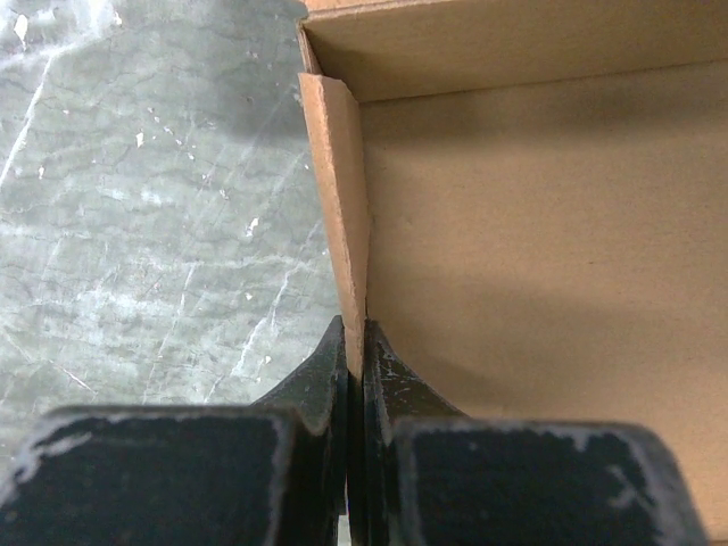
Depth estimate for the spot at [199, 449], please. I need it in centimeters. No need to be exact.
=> About 3 cm
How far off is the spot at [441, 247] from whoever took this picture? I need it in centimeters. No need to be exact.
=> About 15 cm
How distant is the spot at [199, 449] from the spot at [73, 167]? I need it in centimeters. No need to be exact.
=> About 16 cm
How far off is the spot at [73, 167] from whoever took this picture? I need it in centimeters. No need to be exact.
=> About 15 cm
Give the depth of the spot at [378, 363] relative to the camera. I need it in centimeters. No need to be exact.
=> About 11 cm
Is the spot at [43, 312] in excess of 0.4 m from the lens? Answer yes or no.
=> No
